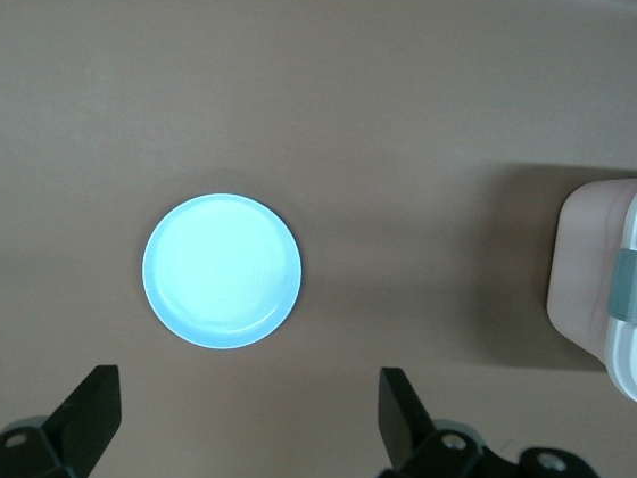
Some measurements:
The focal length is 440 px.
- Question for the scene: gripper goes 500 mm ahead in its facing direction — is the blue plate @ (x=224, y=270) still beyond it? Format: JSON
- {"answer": false}
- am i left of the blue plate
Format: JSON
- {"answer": false}
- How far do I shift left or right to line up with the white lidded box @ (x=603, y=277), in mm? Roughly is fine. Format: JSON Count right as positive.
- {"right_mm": 340}
